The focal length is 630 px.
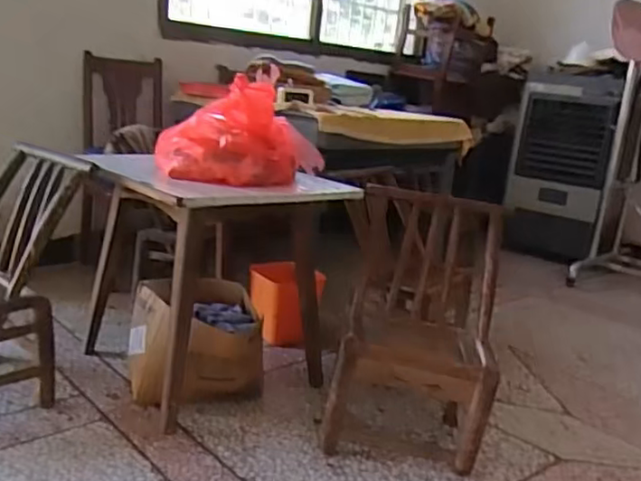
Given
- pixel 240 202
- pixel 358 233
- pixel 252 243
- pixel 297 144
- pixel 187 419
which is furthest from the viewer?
pixel 252 243

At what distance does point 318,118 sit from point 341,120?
0.468ft

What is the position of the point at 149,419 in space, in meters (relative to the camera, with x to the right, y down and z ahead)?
(-0.455, 0.475, 1.652)

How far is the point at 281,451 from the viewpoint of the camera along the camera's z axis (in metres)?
1.595

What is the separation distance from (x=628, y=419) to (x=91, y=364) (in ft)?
5.525

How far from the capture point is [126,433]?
1.580 meters

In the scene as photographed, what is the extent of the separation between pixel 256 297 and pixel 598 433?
1165mm

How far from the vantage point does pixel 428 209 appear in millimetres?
1868

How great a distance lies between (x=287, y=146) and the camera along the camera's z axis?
1.816 meters

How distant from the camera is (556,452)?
177.5 cm

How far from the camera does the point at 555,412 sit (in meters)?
2.010

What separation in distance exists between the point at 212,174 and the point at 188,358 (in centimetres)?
52.2

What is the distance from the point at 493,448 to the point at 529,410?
0.949ft

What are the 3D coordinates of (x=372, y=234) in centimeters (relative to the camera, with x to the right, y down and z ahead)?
(17.3, -2.0, 210.2)

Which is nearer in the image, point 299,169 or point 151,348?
point 151,348

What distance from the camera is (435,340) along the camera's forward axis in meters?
1.585

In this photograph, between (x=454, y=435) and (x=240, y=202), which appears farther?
(x=454, y=435)

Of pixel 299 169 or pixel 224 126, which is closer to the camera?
pixel 224 126

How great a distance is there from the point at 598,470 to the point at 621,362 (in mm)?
885

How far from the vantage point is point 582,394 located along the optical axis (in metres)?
2.167

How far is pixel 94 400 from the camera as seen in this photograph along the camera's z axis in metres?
1.721

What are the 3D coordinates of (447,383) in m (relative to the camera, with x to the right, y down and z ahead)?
(0.308, 0.350, 1.559)

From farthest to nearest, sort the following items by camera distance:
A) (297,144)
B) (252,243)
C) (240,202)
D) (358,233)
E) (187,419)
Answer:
(252,243)
(358,233)
(297,144)
(187,419)
(240,202)
